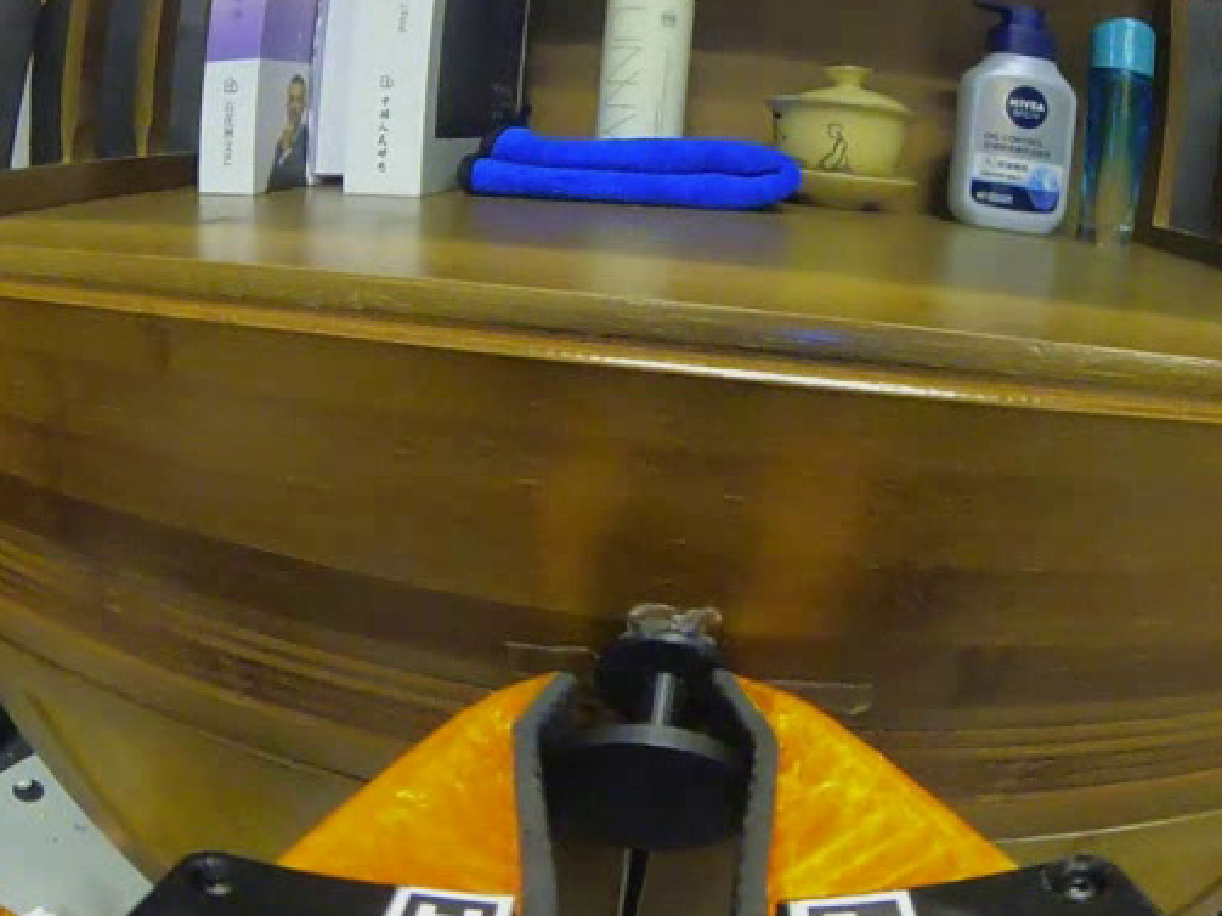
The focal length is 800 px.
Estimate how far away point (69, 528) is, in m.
0.160
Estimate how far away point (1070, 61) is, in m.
0.414
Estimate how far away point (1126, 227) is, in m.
0.369
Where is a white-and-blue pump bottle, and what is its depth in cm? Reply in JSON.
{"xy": [1016, 122], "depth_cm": 35.5}
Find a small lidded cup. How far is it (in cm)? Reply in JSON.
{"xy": [841, 129], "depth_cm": 36.4}
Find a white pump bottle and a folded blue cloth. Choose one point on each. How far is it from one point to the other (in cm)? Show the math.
White pump bottle: at (649, 13), depth ≈ 34.6 cm
Folded blue cloth: at (630, 171), depth ≈ 31.6 cm
Gap in the image plane ≈ 10.3 cm
Depth gap = 34.6 - 31.6 = 3.0 cm
Total distance = sqrt(gap in the image plane^2 + depth gap^2) = sqrt(10.3^2 + 3.0^2) = 10.7 cm
